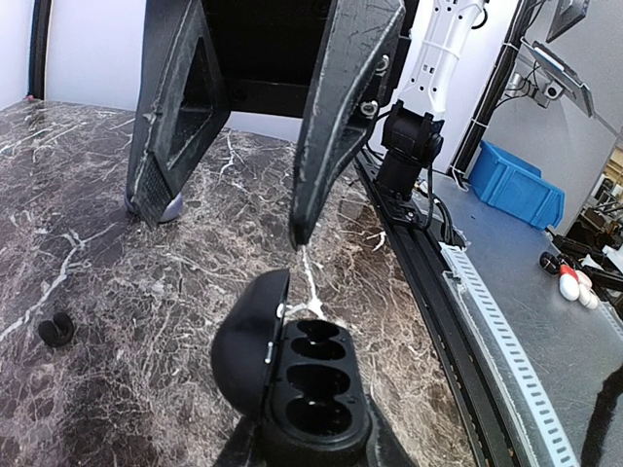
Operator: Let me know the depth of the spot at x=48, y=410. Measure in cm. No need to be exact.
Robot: Approximately 14 centimetres
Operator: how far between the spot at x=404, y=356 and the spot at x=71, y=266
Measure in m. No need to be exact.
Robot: Approximately 0.29 metres
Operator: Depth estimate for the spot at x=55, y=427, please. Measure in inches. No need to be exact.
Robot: Approximately 5 inches
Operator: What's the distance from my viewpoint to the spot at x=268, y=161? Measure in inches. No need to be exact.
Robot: Approximately 20 inches
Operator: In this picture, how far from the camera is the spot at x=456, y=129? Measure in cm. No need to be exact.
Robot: Approximately 70 centimetres
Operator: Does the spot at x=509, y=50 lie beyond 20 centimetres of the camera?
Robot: Yes
